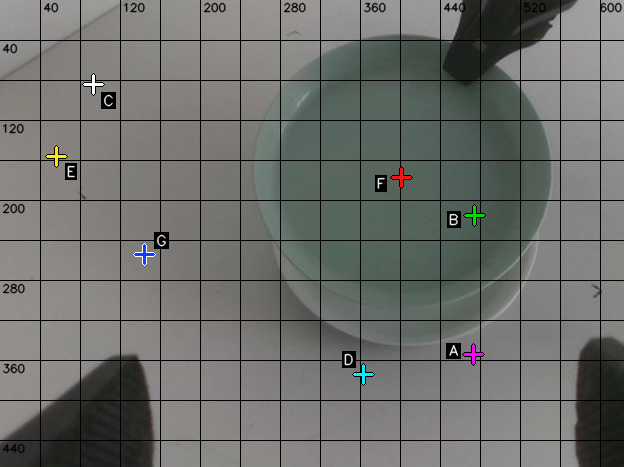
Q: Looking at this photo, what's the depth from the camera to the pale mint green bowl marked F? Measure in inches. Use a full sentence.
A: The pale mint green bowl marked F has a depth from the camera of 17.4 inches.
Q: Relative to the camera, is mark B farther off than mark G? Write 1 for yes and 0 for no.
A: 0
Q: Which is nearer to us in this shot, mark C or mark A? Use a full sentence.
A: Of mark C and mark A, the shallower in depth is mark A.
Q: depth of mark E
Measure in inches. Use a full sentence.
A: The photo places mark E at a depth of 23.1 inches.
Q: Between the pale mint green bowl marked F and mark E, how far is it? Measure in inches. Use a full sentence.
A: The 3D distance between mark E and the pale mint green bowl marked F comes to 12.0 inches.
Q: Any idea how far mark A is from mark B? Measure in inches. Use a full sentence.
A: The distance from mark A to mark B is 4.0 inches.
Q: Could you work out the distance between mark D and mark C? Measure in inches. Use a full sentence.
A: A string stretched from mark D to mark C would measure 14.0 inches.
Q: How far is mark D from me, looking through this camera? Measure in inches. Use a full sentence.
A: The camera is separated from mark D by 18.3 inches.
